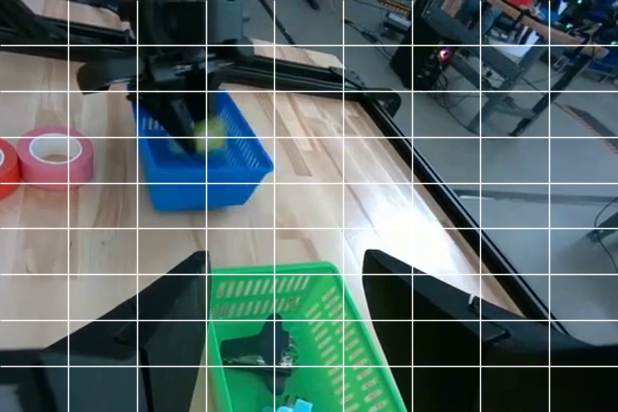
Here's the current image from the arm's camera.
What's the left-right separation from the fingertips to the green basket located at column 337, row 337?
right by 48 millimeters
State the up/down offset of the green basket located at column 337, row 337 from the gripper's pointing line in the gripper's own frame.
down by 136 millimeters
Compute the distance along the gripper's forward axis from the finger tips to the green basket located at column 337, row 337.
about 136 millimeters
